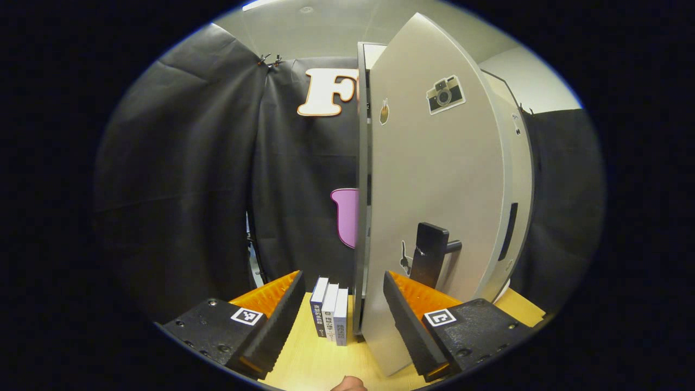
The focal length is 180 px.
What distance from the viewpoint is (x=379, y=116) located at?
0.273 metres

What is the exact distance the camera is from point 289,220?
2.209ft

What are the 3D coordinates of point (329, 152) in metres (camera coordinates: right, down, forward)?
(-0.067, -0.201, 0.644)

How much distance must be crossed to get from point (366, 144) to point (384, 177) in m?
0.086

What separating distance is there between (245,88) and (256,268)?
845 millimetres

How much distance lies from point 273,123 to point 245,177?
0.278 metres

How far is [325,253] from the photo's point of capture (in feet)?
2.303

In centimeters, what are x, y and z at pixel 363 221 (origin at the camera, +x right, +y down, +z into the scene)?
(3.1, 4.8, 31.4)

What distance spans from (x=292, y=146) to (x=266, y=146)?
4.17 inches

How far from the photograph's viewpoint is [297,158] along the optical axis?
0.645m

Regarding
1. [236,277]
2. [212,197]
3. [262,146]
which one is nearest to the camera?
[212,197]

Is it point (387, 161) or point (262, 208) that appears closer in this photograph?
point (387, 161)

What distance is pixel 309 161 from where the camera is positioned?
0.649 meters

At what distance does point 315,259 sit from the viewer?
2.310 feet

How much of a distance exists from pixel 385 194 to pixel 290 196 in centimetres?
48.4

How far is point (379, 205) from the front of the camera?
0.291 metres

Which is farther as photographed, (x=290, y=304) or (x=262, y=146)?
(x=262, y=146)

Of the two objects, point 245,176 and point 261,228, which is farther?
point 261,228

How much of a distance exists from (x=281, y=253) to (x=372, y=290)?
0.486 metres

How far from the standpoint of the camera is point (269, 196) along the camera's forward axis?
2.051 ft

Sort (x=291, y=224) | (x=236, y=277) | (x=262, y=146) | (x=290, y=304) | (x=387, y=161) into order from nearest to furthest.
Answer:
1. (x=290, y=304)
2. (x=387, y=161)
3. (x=236, y=277)
4. (x=262, y=146)
5. (x=291, y=224)

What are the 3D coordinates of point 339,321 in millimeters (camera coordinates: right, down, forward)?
(-19, 376, 355)

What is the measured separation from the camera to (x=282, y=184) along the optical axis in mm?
650
